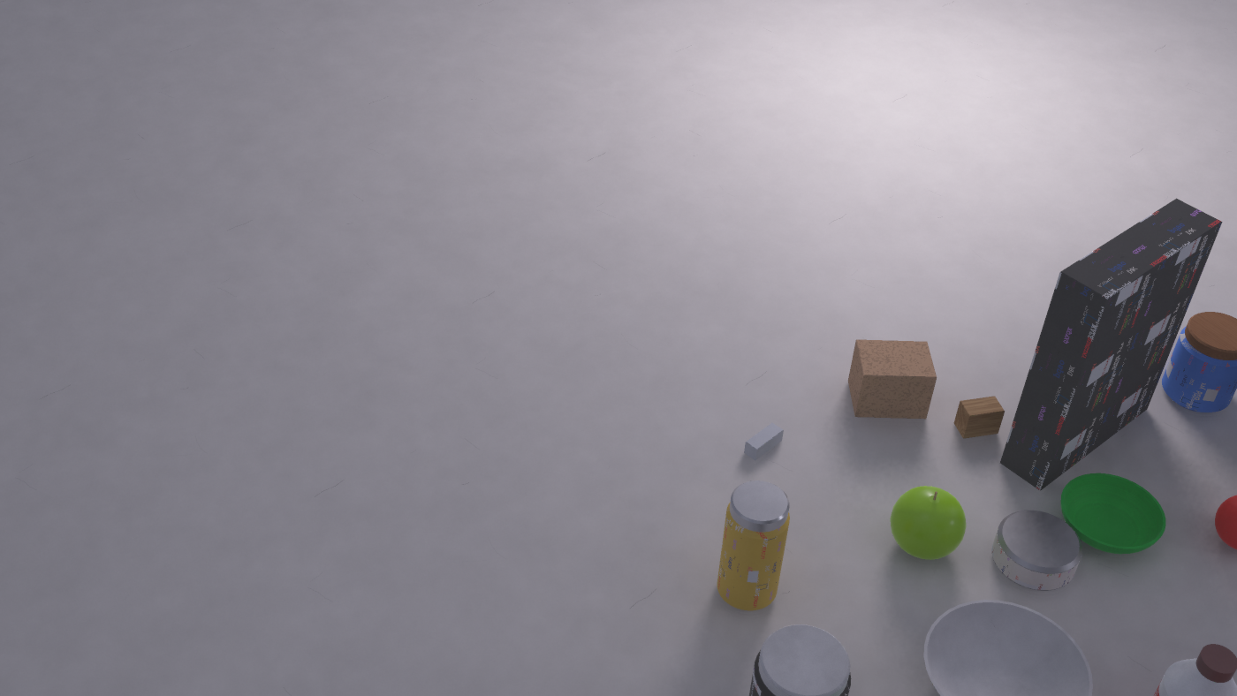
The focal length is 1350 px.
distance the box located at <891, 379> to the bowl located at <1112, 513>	0.3 m.
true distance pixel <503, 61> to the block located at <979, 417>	1.0 m.
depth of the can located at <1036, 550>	1.4 m.
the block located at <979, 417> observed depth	1.5 m.
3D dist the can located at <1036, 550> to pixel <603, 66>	1.1 m.
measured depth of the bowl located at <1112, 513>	1.4 m.
